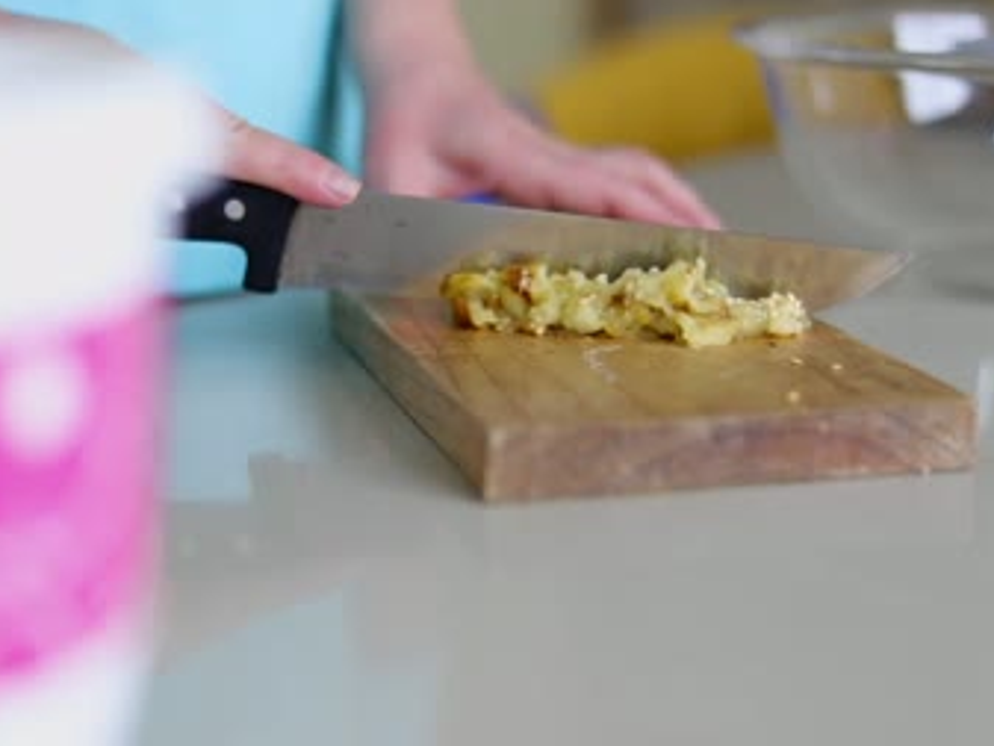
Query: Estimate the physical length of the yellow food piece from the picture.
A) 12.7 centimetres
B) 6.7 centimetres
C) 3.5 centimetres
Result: A
